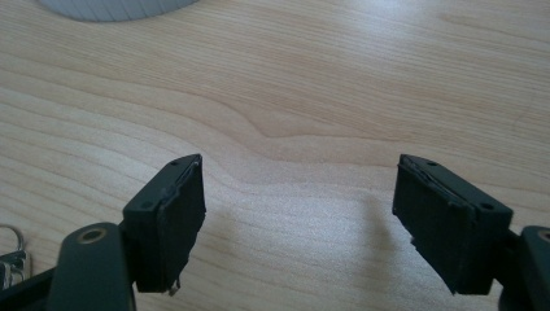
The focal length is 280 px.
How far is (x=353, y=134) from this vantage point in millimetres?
131

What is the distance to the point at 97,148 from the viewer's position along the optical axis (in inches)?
5.24

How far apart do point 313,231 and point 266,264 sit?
0.88 inches

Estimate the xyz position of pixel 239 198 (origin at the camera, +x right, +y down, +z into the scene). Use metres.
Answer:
(-0.015, 0.019, 0.119)

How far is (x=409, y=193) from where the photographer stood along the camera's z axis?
0.279ft

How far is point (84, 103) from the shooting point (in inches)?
5.75

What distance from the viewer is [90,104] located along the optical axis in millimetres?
145

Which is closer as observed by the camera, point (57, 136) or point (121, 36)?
point (57, 136)

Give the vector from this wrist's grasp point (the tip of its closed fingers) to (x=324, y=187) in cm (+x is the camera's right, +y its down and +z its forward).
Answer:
(1.3, 0.7, 0.8)

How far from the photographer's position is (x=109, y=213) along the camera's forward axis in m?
0.119

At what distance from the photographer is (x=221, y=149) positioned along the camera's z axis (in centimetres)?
13.0

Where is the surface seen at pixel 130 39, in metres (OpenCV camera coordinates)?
(-0.085, -0.069, 0.166)

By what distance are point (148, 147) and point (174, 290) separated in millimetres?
65

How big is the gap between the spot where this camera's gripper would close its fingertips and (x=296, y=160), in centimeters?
1.5

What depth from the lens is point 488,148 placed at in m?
0.125

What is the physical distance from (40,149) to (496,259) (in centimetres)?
17.9

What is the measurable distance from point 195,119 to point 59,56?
98 mm

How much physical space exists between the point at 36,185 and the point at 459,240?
16.2 centimetres

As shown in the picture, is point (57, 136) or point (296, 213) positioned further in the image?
point (57, 136)

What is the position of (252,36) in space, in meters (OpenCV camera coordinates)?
(-0.013, -0.068, 0.163)

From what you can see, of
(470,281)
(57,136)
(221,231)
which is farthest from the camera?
(57,136)

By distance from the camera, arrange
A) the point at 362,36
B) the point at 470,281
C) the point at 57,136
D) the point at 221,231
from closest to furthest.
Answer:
1. the point at 470,281
2. the point at 221,231
3. the point at 57,136
4. the point at 362,36

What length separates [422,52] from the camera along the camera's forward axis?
15.2 centimetres

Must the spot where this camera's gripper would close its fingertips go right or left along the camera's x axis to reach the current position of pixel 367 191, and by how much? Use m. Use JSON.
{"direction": "right", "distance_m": 0.030}

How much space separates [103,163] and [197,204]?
7.1cm

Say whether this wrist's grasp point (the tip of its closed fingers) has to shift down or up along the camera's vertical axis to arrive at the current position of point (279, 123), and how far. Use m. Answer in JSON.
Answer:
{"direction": "up", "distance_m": 0.022}

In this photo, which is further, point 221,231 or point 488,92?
point 488,92
